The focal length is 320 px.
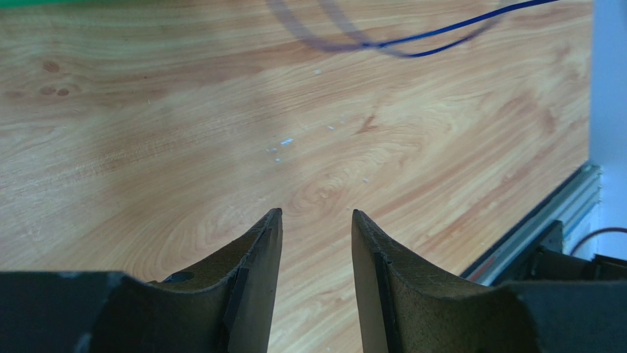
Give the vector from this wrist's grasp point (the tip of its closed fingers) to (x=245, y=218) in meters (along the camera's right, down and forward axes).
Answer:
(-0.046, 0.006, 0.055)

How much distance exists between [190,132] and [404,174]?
0.609 feet

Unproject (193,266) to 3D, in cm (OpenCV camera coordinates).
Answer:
(-3.3, 2.3, 8.4)

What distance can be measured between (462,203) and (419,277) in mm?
304

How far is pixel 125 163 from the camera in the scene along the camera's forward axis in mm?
162

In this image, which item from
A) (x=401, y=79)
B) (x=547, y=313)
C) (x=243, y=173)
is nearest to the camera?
(x=547, y=313)

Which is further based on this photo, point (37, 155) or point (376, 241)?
point (37, 155)

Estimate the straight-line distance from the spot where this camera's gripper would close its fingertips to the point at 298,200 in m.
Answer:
0.08

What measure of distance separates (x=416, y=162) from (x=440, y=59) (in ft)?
0.33

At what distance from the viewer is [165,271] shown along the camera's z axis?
0.590 feet

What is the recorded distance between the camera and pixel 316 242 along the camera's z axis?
239 millimetres

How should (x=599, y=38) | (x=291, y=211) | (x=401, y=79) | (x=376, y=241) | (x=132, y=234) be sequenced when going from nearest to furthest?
(x=376, y=241) → (x=132, y=234) → (x=291, y=211) → (x=401, y=79) → (x=599, y=38)

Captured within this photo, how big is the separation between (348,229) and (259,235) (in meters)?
0.15

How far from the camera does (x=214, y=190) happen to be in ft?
0.62

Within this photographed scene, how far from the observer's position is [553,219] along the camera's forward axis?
1.653ft

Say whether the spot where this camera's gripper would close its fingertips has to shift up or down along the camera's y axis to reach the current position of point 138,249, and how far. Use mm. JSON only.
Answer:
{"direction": "down", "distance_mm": 19}

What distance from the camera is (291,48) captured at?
207 mm

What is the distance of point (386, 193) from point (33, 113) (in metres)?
0.23

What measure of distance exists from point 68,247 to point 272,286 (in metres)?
0.11

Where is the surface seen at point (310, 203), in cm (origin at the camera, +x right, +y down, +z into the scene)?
(-0.5, 1.7, 23.1)

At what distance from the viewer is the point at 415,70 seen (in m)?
0.28

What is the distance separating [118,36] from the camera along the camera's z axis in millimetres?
154

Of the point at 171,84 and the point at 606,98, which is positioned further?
the point at 606,98

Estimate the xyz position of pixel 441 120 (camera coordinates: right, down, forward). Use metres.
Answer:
(0.120, -0.057, 0.308)

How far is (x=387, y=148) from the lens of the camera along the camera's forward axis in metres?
0.27

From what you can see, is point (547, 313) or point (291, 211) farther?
point (291, 211)

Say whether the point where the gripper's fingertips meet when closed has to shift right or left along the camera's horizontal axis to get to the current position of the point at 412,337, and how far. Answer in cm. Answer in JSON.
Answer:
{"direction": "right", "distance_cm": 1.7}
